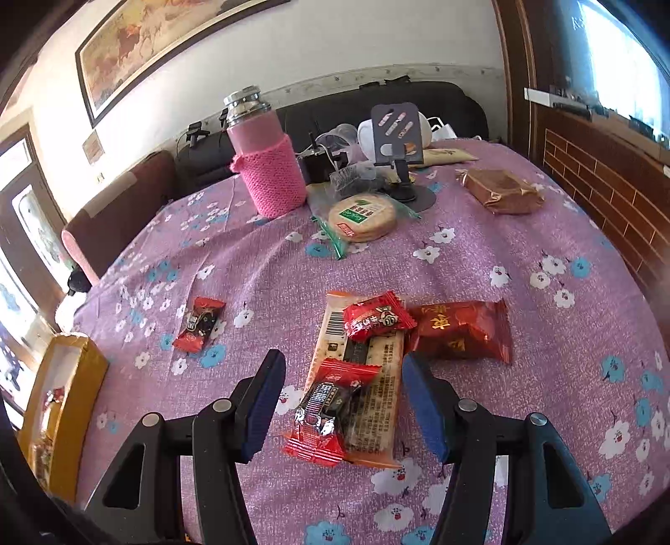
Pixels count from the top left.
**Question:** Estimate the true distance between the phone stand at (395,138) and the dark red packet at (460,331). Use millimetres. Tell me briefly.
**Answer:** The phone stand at (395,138) and the dark red packet at (460,331) are 237 mm apart.

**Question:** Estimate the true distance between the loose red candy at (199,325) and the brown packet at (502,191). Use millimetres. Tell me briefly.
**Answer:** The loose red candy at (199,325) and the brown packet at (502,191) are 344 mm apart.

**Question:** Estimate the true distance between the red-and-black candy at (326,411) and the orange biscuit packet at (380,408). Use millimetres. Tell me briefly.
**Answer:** The red-and-black candy at (326,411) and the orange biscuit packet at (380,408) are 31 mm apart.

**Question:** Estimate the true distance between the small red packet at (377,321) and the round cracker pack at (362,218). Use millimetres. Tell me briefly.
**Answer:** The small red packet at (377,321) and the round cracker pack at (362,218) are 150 mm apart.

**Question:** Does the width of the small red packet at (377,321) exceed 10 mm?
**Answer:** yep

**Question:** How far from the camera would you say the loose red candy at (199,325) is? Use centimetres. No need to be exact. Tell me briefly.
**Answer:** The range from the camera to the loose red candy at (199,325) is 22 cm.

